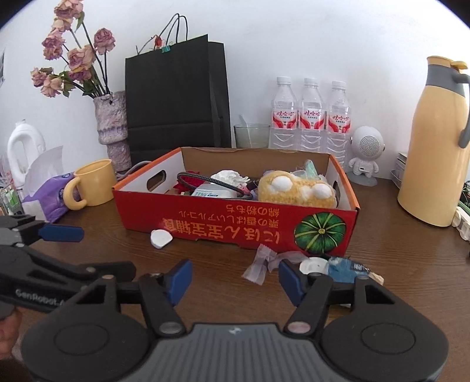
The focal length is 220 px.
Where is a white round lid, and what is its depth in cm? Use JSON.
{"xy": [314, 266], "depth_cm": 22.4}
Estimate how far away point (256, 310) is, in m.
0.192
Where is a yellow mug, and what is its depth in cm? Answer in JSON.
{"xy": [94, 184], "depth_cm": 37.6}
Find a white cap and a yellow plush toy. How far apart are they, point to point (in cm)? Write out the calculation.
White cap: pixel (160, 239), depth ~ 27.6 cm
Yellow plush toy: pixel (297, 189), depth ~ 25.5 cm
Difference in the image plane ~ 18.4 cm
Depth difference = 27.6 - 25.5 = 2.1 cm
Total distance = sqrt(difference in the image plane**2 + depth difference**2) = sqrt(18.4**2 + 2.1**2) = 18.5 cm
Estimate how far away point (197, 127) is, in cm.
44.6
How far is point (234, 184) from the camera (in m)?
0.394
